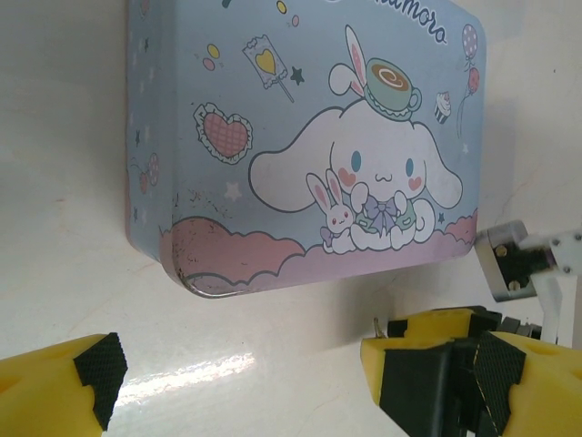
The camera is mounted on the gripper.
hey which is further back, point [504, 180] or the Cinnamoroll tin seen at [309, 147]
Point [504, 180].

Tell me the distance from the viewpoint to point [537, 365].
Roughly 0.071 m.

Report the point-to-point distance between the Cinnamoroll tin seen at [309, 147] and point [504, 180].
Roughly 0.343 m.

Which is farther away in this picture, point [501, 175] or point [372, 128]?
Point [501, 175].

